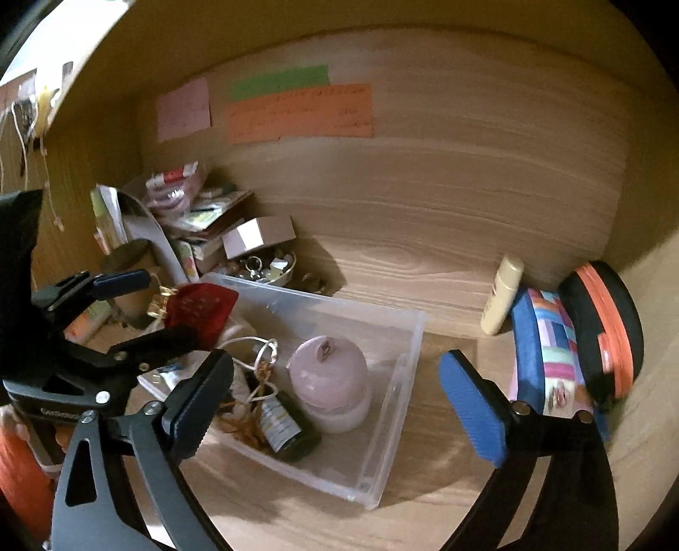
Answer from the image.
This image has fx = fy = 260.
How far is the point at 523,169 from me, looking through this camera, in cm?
Somewhere near 20.7 cm.
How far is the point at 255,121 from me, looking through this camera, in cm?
Somewhere near 28.5 cm.
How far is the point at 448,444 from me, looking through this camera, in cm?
Somewhere near 18.7 cm.
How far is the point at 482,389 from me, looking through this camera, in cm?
Somewhere near 7.6 cm.
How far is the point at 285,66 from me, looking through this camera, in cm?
Somewhere near 22.9 cm.
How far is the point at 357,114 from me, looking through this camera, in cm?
Somewhere near 24.4 cm.
